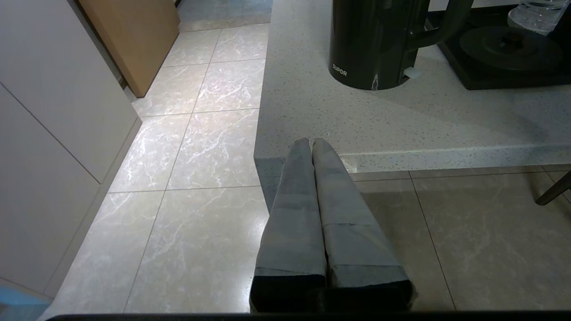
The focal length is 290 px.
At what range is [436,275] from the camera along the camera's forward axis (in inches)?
43.45

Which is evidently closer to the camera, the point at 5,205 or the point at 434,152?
the point at 434,152

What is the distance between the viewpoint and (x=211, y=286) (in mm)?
1130

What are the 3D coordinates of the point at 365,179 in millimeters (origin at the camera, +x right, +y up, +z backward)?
(383, -77, -1419)

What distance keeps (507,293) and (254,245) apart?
0.962 meters

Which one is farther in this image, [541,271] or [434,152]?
[541,271]

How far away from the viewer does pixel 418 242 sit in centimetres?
119.7

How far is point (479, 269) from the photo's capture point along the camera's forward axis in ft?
3.612

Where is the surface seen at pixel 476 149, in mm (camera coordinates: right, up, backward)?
(240, 17, -366)

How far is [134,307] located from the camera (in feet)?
3.599

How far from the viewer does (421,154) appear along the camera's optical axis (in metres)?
0.372

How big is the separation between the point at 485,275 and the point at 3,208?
175.5cm

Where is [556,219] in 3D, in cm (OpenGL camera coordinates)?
(111.8, -23.3, -119.5)

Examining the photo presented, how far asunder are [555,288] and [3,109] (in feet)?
6.717

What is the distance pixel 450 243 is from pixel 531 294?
0.290 m

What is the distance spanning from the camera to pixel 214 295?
110.5 centimetres

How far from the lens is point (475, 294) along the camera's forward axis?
1046mm

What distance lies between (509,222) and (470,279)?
0.334 meters

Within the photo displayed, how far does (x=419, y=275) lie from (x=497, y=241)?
364 mm

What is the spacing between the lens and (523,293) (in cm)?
103.2
